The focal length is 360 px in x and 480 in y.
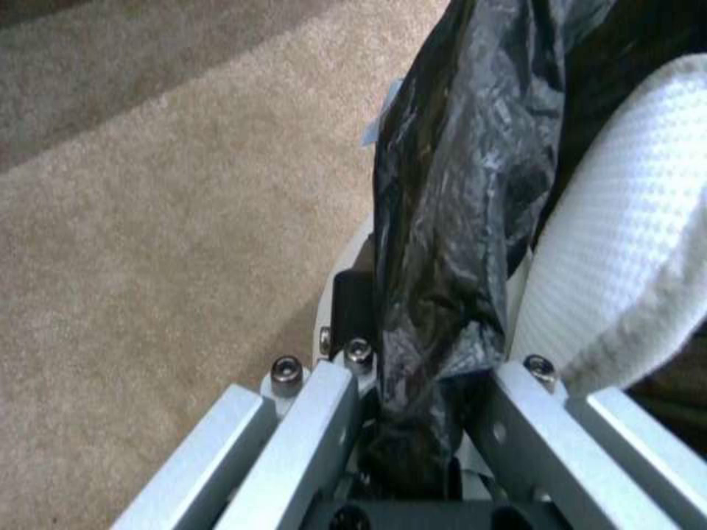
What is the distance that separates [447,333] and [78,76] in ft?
1.61

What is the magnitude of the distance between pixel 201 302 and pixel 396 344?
34.4cm

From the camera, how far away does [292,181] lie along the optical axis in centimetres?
46.1

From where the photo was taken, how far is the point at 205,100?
0.45 meters

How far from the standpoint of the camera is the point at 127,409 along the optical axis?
0.34m

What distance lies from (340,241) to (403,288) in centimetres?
37.6

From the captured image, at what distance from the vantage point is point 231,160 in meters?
0.44

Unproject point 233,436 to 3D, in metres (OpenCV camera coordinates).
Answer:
(-0.024, 0.026, 0.073)

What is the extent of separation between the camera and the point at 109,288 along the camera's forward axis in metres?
0.36

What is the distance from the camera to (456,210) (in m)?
0.08

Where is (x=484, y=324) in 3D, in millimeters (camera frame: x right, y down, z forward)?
(30, 10, 82)

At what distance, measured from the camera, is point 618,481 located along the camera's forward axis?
0.205 feet

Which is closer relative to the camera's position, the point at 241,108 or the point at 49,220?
the point at 49,220

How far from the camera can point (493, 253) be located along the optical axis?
0.268 ft

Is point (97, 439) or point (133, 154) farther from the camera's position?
point (133, 154)

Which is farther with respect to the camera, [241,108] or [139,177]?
[241,108]

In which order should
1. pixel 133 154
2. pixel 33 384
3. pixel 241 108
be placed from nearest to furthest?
pixel 33 384 < pixel 133 154 < pixel 241 108

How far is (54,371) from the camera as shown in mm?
326

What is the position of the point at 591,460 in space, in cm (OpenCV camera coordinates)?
(4.4, 2.7, 6.6)

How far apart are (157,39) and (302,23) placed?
0.20 metres

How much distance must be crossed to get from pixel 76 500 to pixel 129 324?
12.0 cm

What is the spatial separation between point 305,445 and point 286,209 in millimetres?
391

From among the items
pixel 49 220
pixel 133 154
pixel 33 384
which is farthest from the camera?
pixel 133 154
